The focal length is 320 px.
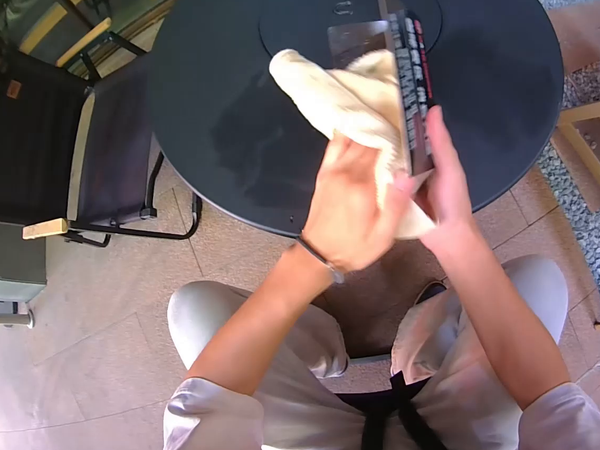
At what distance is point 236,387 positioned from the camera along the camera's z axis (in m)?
0.311

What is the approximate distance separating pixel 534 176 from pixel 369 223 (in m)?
0.831

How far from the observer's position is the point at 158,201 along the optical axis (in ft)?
3.253

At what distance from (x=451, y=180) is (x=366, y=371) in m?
0.705

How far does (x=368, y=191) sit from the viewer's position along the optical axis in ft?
0.822

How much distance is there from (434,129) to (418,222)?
7.9 cm

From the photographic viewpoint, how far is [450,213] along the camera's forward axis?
10.24 inches

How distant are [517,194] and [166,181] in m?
1.097

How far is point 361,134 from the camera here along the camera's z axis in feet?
0.783

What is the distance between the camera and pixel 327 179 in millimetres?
286

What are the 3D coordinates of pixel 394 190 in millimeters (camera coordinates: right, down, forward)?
(73, -26, 241)

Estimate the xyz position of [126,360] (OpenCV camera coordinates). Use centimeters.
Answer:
(-64.0, 48.2, 96.6)

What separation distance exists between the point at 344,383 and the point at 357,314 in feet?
0.659

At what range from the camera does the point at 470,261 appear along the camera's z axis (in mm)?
272

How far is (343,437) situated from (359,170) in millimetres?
378

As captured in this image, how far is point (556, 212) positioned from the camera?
2.421ft

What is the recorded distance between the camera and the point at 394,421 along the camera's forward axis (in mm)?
435

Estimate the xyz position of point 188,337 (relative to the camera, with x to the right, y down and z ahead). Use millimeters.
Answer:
(-137, 134, 358)
